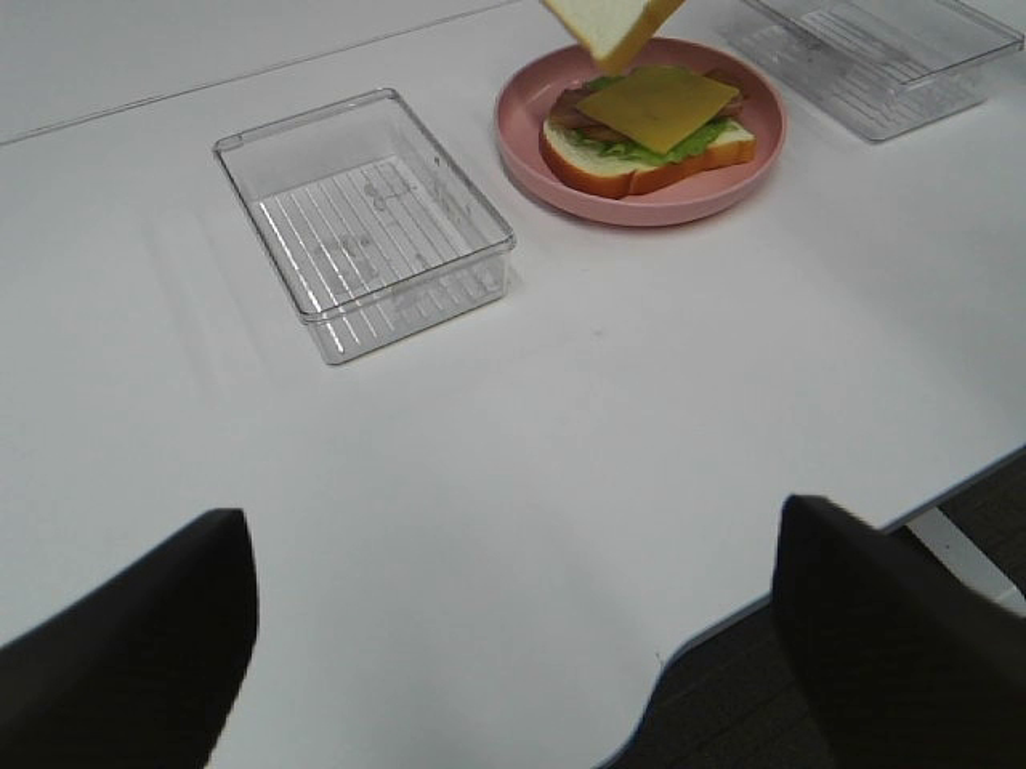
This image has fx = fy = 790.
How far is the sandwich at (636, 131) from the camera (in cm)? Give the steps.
Real size: about 15.1 cm
Opposite edges: (541, 157), (743, 103)
Size in the image = sqrt((743 - 541)^2 + (157 - 103)^2) = 209 px
Depth = focal length * real size / size in the image = 790 * 15.1 / 209 = 57.1 cm
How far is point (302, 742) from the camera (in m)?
0.333
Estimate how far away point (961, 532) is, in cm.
114.0
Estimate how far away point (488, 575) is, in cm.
37.7
